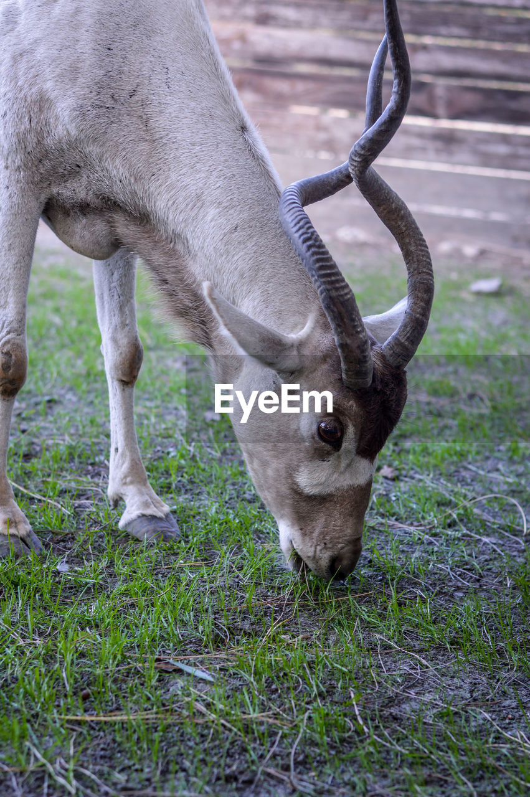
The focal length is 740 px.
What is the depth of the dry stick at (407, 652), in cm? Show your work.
Edge pixels: (375, 633), (432, 668)
True size: about 25.0 cm
Apparent size = sqrt((432 - 375)^2 + (668 - 633)^2) = 67 px
Depth = focal length * true size / apparent size = 740 * 25.0 / 67 = 276.1 cm
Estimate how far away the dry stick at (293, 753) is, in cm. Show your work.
Edge pixels: (305, 712), (293, 787)
True size: about 21.9 cm
Apparent size = sqrt((305 - 293)^2 + (787 - 712)^2) = 76 px
Depth = focal length * true size / apparent size = 740 * 21.9 / 76 = 213.2 cm
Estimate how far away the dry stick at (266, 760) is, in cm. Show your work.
Edge pixels: (282, 732), (254, 783)
True size: about 16.8 cm
Apparent size = sqrt((282 - 254)^2 + (783 - 732)^2) = 58 px
Depth = focal length * true size / apparent size = 740 * 16.8 / 58 = 214.3 cm
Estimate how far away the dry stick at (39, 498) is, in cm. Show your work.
Edge pixels: (9, 482), (70, 513)
True size: about 34.0 cm
Apparent size = sqrt((70 - 9)^2 + (513 - 482)^2) = 68 px
Depth = focal length * true size / apparent size = 740 * 34.0 / 68 = 370.0 cm
